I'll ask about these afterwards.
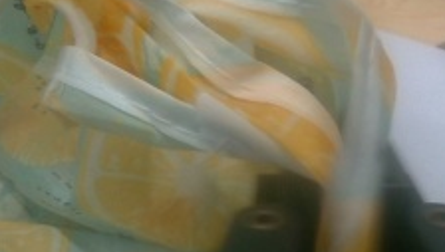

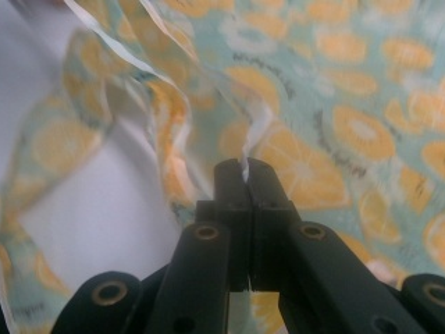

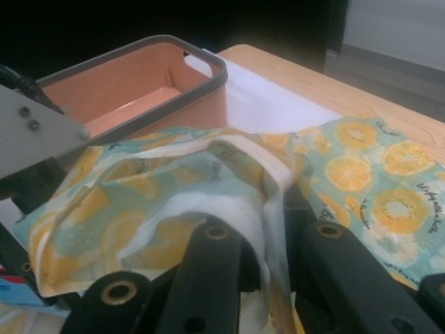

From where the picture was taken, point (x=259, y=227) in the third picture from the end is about 7.0 cm away.
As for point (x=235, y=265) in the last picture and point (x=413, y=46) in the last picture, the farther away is point (x=413, y=46) in the last picture.
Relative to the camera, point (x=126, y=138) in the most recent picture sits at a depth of 31.2 cm.
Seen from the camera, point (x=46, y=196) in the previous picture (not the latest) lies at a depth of 21.4 cm.
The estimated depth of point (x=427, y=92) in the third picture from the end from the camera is 26.6 cm.
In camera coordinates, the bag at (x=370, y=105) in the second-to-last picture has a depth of 23.9 cm.
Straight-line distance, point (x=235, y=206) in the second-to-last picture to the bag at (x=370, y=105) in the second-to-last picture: 20.4 cm.
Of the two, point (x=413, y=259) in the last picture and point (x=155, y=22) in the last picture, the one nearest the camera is point (x=413, y=259) in the last picture.
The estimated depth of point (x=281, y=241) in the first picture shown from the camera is 6.6 cm.
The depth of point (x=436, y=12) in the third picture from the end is 34.3 cm.
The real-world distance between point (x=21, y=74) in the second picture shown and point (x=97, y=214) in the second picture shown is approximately 20.4 cm.
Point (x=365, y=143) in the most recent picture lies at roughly 33.6 cm from the camera.
